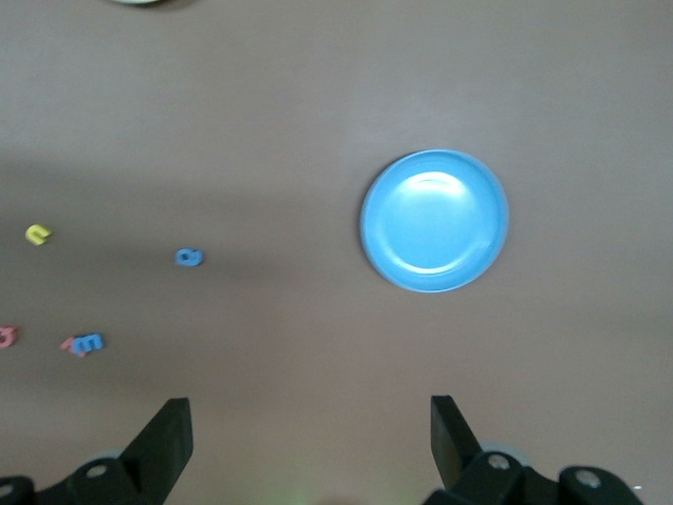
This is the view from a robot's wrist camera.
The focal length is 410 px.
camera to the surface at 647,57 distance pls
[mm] approximately 532 mm
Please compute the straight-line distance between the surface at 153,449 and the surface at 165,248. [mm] approximately 509 mm
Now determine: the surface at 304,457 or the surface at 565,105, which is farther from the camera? the surface at 304,457
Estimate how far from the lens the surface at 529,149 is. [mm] approximately 557 mm
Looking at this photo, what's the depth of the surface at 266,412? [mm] approximately 643 mm
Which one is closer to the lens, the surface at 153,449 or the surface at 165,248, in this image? the surface at 153,449
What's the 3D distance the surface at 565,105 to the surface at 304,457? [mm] approximately 654 mm
